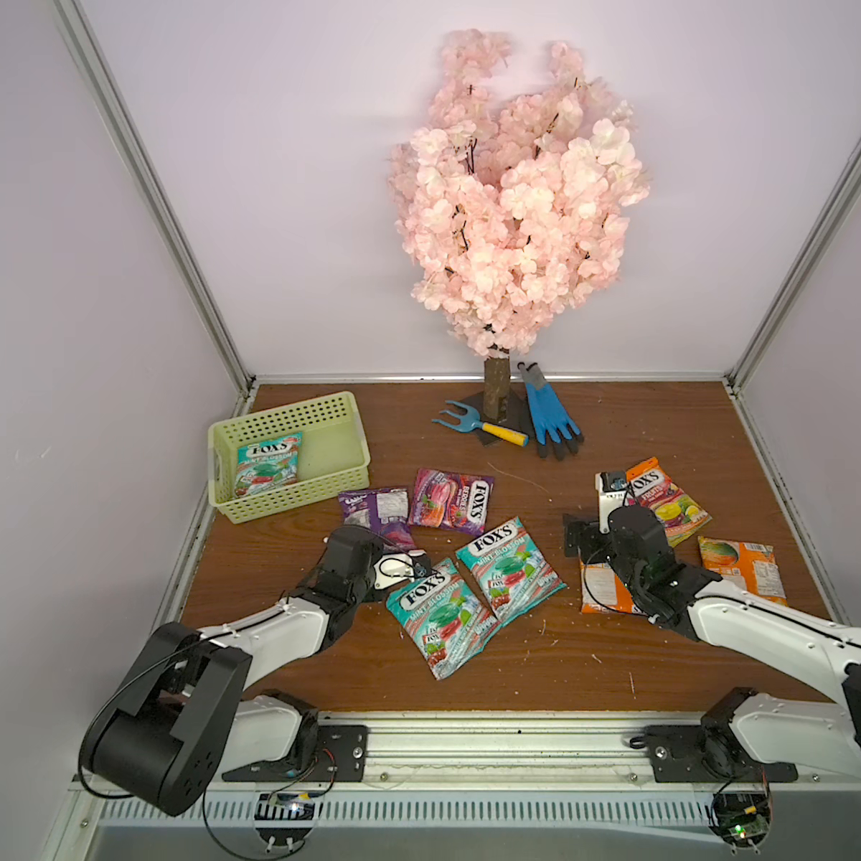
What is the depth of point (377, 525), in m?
0.959
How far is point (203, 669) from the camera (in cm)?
47.9
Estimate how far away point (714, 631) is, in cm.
58.5
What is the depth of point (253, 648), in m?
0.501
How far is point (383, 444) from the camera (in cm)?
112.5
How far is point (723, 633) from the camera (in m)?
0.575
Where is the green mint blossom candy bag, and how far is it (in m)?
(511, 573), 0.906 m
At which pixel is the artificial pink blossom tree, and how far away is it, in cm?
(516, 192), 66.2 cm
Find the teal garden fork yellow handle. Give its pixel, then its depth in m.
(466, 425), 1.141 m
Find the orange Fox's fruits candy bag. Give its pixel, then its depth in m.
(681, 519), 0.976 m
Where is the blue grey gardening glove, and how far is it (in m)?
(551, 426), 1.113 m
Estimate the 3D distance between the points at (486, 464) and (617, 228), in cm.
54.2
